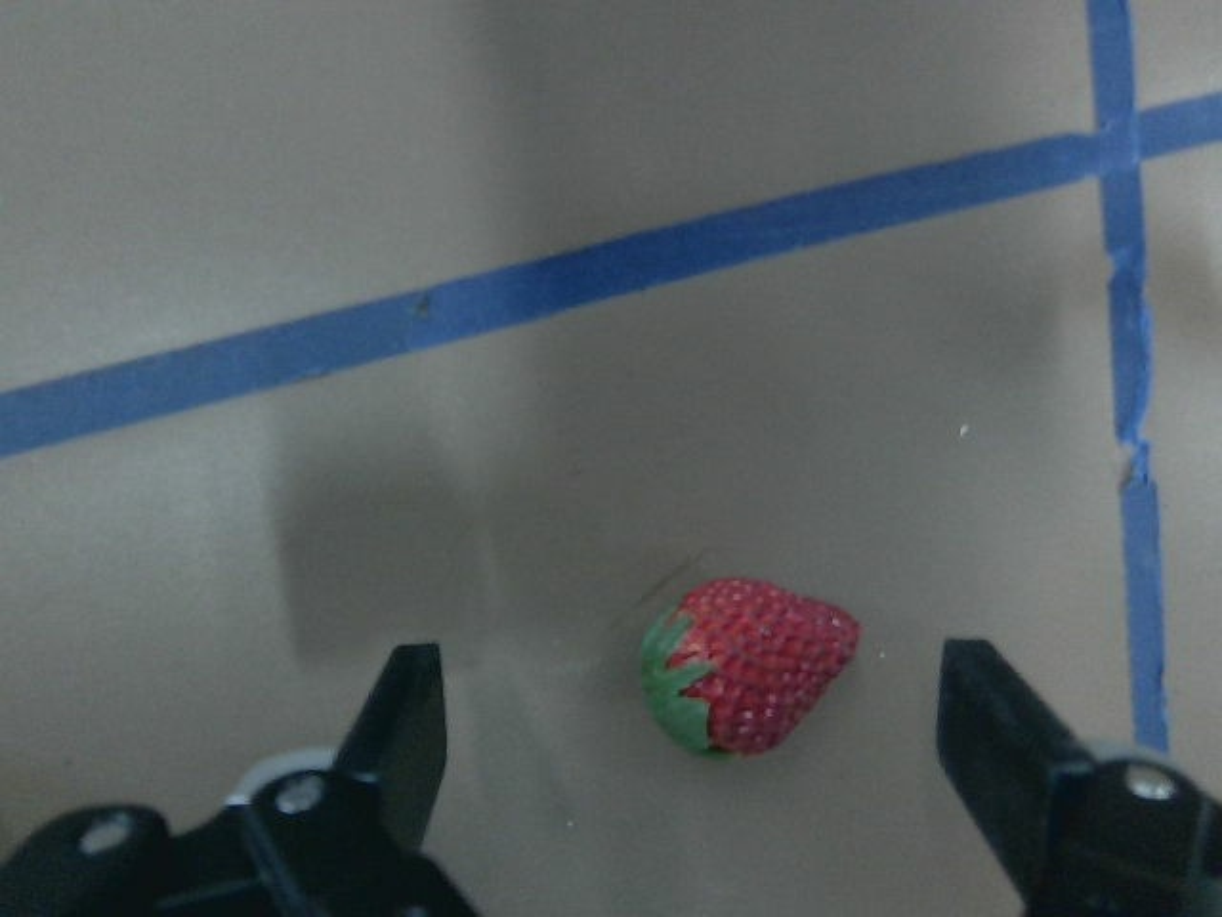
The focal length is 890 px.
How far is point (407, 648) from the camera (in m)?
0.145
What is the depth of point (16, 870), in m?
0.090
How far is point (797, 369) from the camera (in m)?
0.168
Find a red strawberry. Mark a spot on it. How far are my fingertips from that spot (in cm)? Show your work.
Where the fingertips would meet: at (690, 671), depth ≈ 15.9 cm
Red strawberry: at (736, 663), depth ≈ 15.1 cm
Forward = object depth - fingertip depth = 15.1 - 15.9 = -0.8 cm
Right of the fingertips ≈ 0.7 cm
Down from the fingertips ≈ -0.3 cm
Distance = √(forward² + right² + down²) = √((-0.8)² + 0.7² + (-0.3)²) = 1.1 cm
